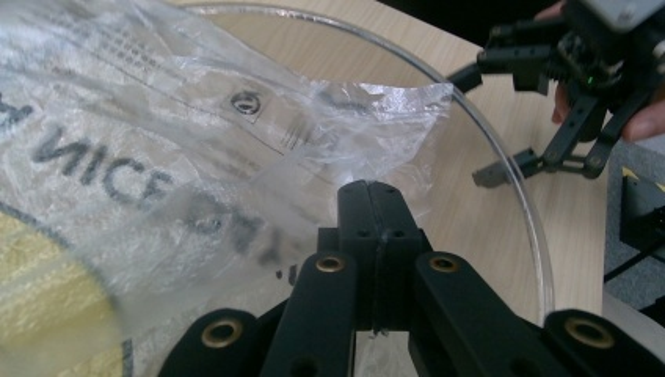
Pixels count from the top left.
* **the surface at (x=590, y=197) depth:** 12.6 in.
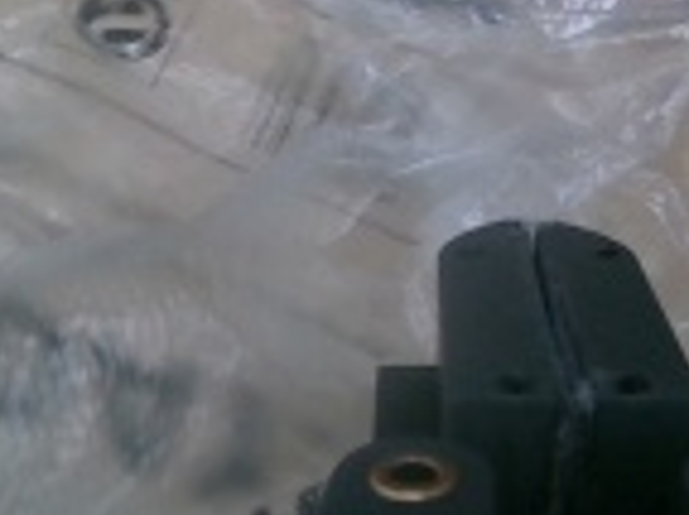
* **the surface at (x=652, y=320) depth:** 3.6 in.
